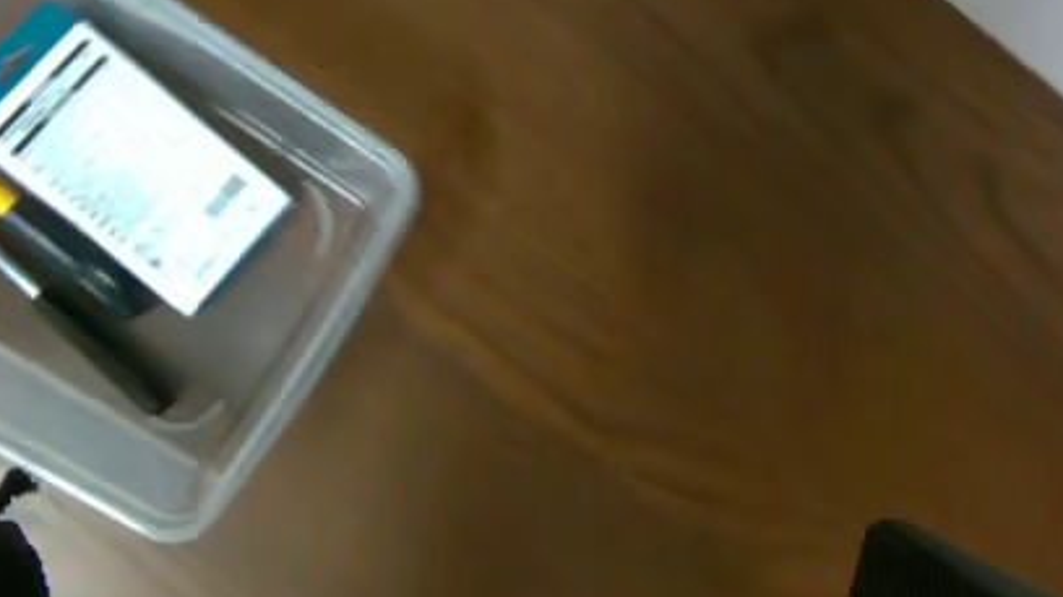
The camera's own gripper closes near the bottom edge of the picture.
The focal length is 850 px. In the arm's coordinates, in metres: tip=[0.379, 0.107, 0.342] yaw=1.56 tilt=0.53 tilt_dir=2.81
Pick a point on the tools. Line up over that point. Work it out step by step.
Tools: at (95, 340)
Spot straight below the gripper: (319, 395)
Offset right in the image ≈ -0.109 m
Offset up in the image ≈ 0.029 m
Image right, in the arm's axes = (cos(yaw), sin(yaw)) = (cos(1.56), sin(1.56)) = (0.011, 1.000)
Image up, in the arm's axes = (-sin(yaw), cos(yaw)) = (-1.000, 0.011)
Move = offset right · image right + offset up · image up = -0.109 · (0.011, 1.000) + 0.029 · (-1.000, 0.011) = (-0.030, -0.109) m
New position = tip + move = (0.379, 0.107) + (-0.030, -0.109) = (0.349, -0.002) m
Distance to move = √((-0.030)² + (-0.109)²) = 0.113 m
Lined up before moving (within 0.02 m)? 0.113 ≥ 0.02, so no
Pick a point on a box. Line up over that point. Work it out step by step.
Box: at (123, 168)
Spot straight below the gripper: (319, 395)
Offset right in the image ≈ -0.095 m
Offset up in the image ≈ 0.110 m
Image right, in the arm's axes = (cos(yaw), sin(yaw)) = (cos(1.56), sin(1.56)) = (0.011, 1.000)
Image up, in the arm's axes = (-sin(yaw), cos(yaw)) = (-1.000, 0.011)
Move = offset right · image right + offset up · image up = -0.095 · (0.011, 1.000) + 0.110 · (-1.000, 0.011) = (-0.111, -0.094) m
New position = tip + move = (0.379, 0.107) + (-0.111, -0.094) = (0.268, 0.013) m
Distance to move = √((-0.111)² + (-0.094)²) = 0.145 m
Lined up before moving (within 0.02 m)? 0.145 ≥ 0.02, so no
